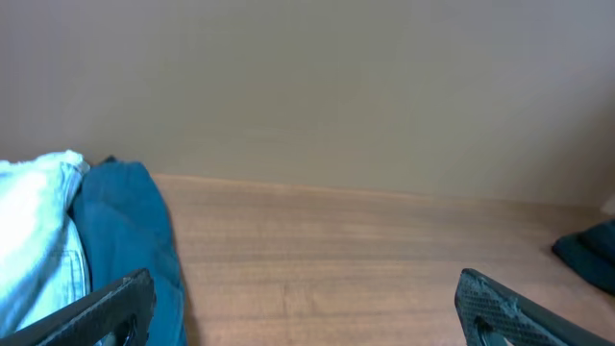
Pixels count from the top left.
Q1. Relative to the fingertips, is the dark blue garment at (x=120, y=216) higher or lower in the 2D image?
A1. higher

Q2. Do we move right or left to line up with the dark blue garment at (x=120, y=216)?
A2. left

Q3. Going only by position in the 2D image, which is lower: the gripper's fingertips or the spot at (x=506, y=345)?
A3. the spot at (x=506, y=345)

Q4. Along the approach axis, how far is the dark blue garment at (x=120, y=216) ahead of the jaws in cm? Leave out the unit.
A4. 24.3

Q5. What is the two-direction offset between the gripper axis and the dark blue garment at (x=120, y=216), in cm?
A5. 22.8 to the left, 14.0 down

